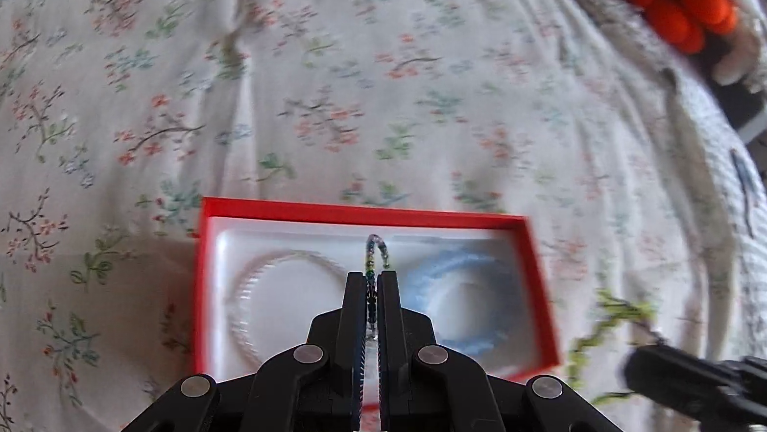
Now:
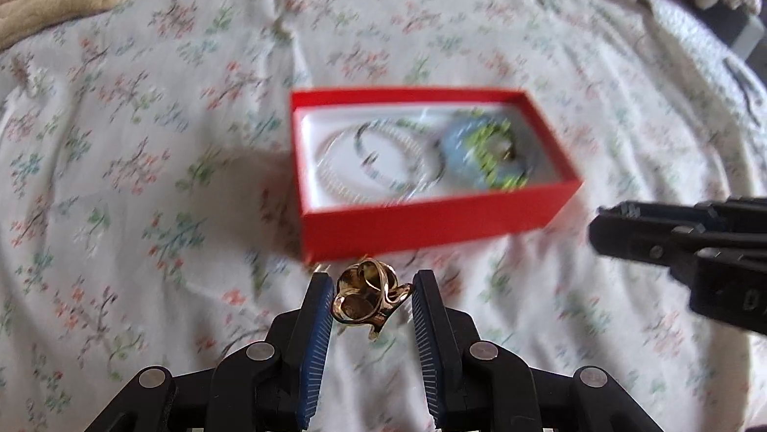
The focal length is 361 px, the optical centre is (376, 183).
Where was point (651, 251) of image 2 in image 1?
moved
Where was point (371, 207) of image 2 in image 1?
hidden
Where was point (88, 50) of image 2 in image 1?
[20, 33]
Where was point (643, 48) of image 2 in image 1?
[658, 132]
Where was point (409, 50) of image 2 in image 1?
[391, 107]
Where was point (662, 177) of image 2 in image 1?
[646, 304]
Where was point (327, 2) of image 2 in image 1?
[301, 18]
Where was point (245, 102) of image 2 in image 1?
[163, 162]
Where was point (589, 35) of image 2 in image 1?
[606, 110]
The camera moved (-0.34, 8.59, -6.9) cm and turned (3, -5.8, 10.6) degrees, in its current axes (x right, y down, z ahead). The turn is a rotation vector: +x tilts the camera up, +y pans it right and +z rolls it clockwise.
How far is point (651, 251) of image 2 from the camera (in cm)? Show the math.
In image 1: it moved, so can't triangulate
Depth ≈ 11.0 cm
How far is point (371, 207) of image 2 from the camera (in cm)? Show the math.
In image 1: hidden, so can't triangulate
Depth ≈ 17.9 cm
